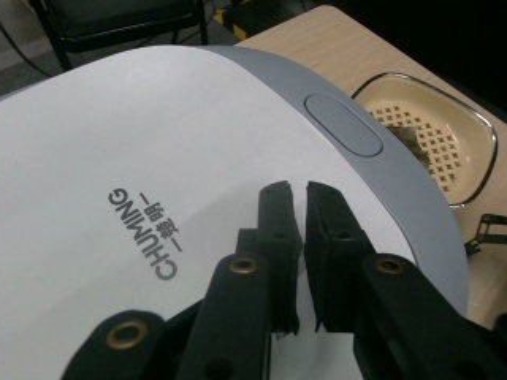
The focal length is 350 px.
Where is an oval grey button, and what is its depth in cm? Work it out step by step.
Position in the image: (343, 124)
Opposite edges: (312, 95), (375, 155)
Span in pixels = sqrt((375 - 312)**2 + (155 - 95)**2) = 87 px
True span ~ 4.0 cm
Depth = focal length * true span / span in pixels = 350 * 4.0 / 87 = 16.1 cm
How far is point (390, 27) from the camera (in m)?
1.493
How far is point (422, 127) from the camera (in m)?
0.362
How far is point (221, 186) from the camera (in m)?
0.113
